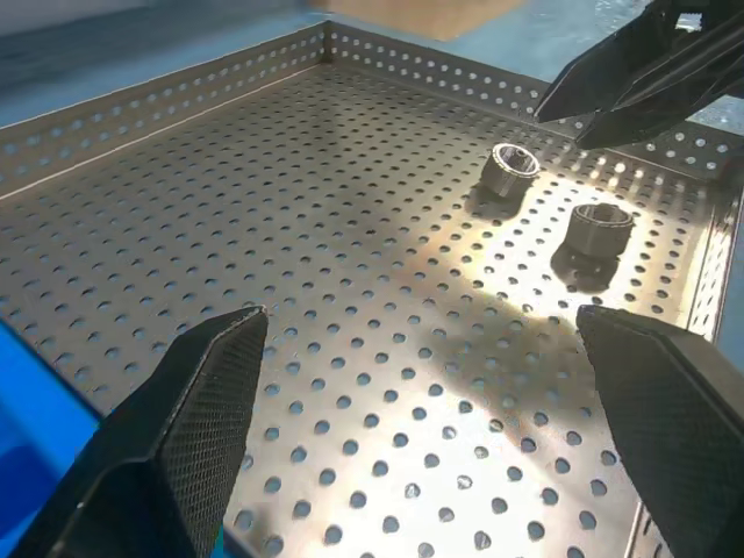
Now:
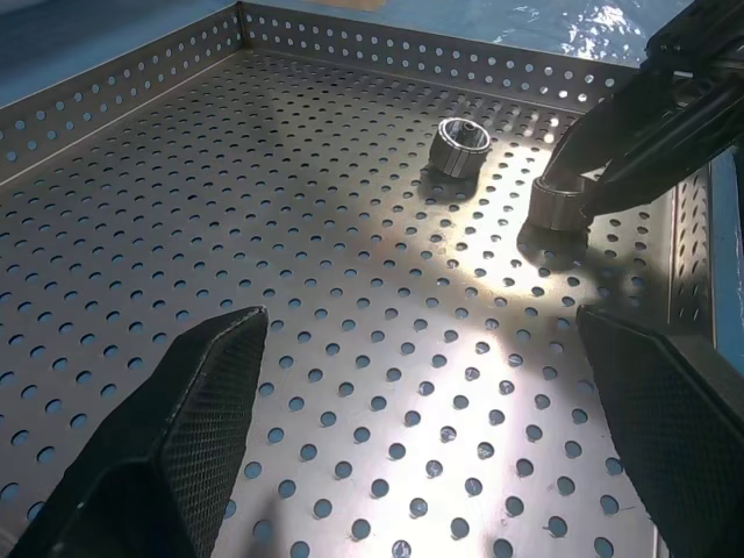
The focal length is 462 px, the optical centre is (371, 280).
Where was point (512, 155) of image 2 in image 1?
[557, 184]
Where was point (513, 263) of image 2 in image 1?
[544, 277]
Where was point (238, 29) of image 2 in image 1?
[322, 45]
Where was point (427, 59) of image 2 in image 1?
[490, 90]
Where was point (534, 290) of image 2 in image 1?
[559, 302]
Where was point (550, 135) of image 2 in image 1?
[596, 172]
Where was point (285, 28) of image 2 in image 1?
[364, 48]
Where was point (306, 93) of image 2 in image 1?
[375, 107]
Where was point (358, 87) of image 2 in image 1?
[423, 108]
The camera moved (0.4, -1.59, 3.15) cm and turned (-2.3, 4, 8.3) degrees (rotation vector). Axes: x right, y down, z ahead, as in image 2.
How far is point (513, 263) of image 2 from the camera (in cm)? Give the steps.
Same point in image 1: (544, 277)
Lens distortion: small
Without the rotation = (544, 277) rotated by (2.3, -4, -8.3) degrees = (505, 237)
Shift in y = 237 - 263 = -26 px
Pixels from centre = 237 - 280 = -43 px
Depth = (focal length × move down - pixels from centre × move ahead) / shift = (462 × (-1.59) - (-43) × 3.15) / (-26) = (-734.58 - (-135.45)) / (-26) = -599.13 / (-26) = 23.0 cm
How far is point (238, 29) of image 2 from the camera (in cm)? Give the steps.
Same point in image 1: (322, 45)
Lens distortion: small
Without the rotation = (322, 45) rotated by (2.3, -4, -8.3) degrees = (252, 30)
Shift in x = 252 - 238 = 14 px
Pixels from centre = 252 - 371 = -119 px
Depth = (focal length × move right - pixels from centre × move ahead) / shift = (462 × 0.4 - (-119) × 3.15) / 14 = (184.8 - (-374.85)) / 14 = 559.65 / 14 = 40.0 cm
